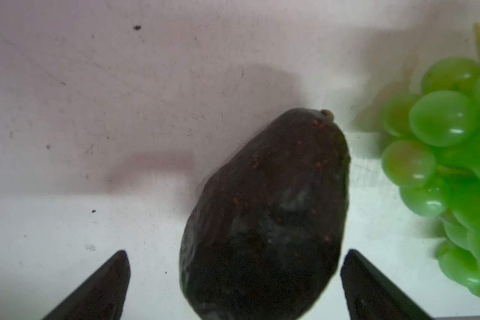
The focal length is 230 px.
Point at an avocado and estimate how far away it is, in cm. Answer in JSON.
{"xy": [260, 250], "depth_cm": 7.7}
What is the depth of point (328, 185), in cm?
7.7
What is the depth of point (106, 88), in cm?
10.4
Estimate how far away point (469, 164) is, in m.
0.084
